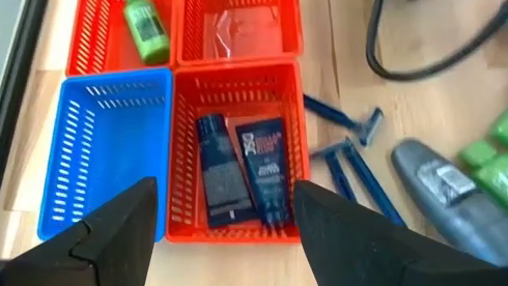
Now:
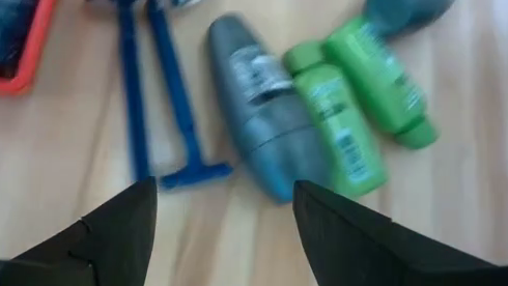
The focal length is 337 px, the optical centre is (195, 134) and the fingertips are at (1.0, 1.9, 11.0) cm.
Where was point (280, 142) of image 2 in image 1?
[482, 234]
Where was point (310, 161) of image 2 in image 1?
out of view
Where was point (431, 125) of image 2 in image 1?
out of view
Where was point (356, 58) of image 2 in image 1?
out of view
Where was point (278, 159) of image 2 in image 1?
[485, 247]
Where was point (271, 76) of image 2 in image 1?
[457, 182]
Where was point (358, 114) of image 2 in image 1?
out of view
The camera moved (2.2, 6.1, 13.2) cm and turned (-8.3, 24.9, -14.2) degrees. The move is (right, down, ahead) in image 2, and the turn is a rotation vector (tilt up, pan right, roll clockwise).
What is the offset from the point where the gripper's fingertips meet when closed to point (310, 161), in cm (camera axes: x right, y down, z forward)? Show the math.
Same point in image 1: out of view, so can't triangulate
Depth ≈ 17.4 cm
Right of the camera = (x − centre x) × depth ÷ focal length = (310 − 195) × 17.4 ÷ 337 = 5.9 cm
Down from the camera = (y − centre y) × depth ÷ focal length = (161 − 134) × 17.4 ÷ 337 = 1.4 cm
Offset = (right, down, depth) − fingertips = (5.9, 1.4, 17.4) − (1.0, 1.9, 11.0) = (4.9, -0.5, 6.4) cm
Is that point where the fingertips would close? no
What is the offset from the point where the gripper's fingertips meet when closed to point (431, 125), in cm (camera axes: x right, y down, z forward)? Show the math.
Same point in image 1: out of view, so can't triangulate
Depth ≈ 22.0 cm
Right of the camera ≈ 15.6 cm
Down from the camera ≈ -0.5 cm
Offset = (right, down, depth) − fingertips = (15.6, -0.5, 22.0) − (1.0, 1.9, 11.0) = (14.6, -2.4, 11.0) cm
Is that point where the fingertips would close? no
